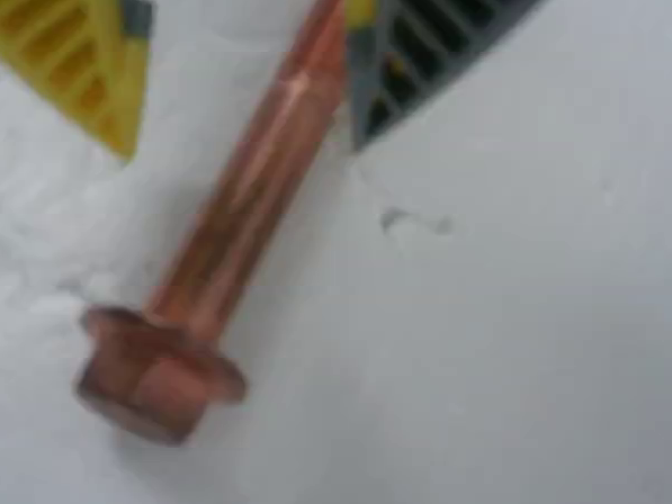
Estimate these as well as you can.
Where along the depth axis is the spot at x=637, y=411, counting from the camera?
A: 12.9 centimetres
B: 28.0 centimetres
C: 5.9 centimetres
A
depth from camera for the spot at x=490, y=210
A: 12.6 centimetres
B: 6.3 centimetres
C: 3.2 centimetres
A
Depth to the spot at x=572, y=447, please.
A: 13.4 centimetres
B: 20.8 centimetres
A
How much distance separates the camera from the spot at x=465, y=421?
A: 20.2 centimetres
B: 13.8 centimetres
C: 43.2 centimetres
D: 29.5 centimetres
B
